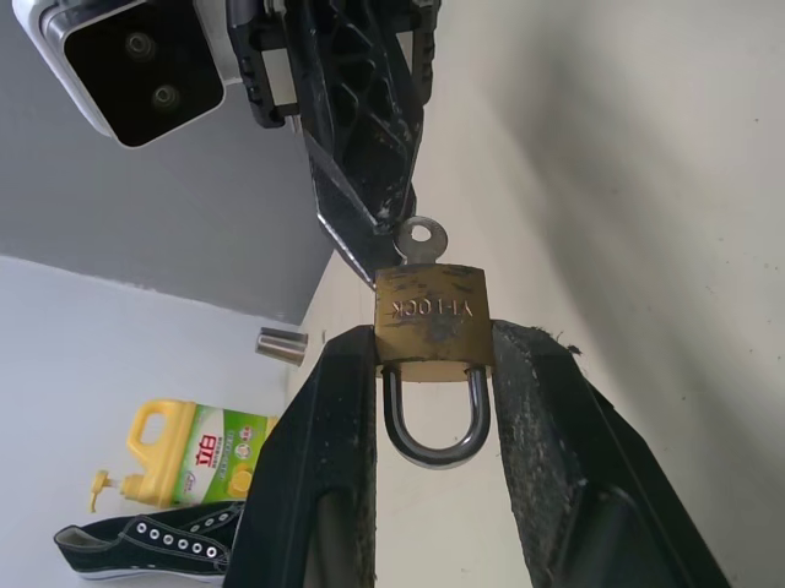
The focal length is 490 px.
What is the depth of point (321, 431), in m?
0.067
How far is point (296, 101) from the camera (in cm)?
13.5
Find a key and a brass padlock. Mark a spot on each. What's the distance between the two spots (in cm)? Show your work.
Key: at (420, 240), depth ≈ 11.2 cm
Brass padlock: at (429, 314), depth ≈ 9.5 cm
Gap in the image plane ≈ 1.6 cm
Depth gap = 11.2 - 9.5 = 1.7 cm
Distance = √(gap in the image plane² + depth gap²) = √(1.6² + 1.7²) = 2.3 cm
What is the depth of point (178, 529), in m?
0.659
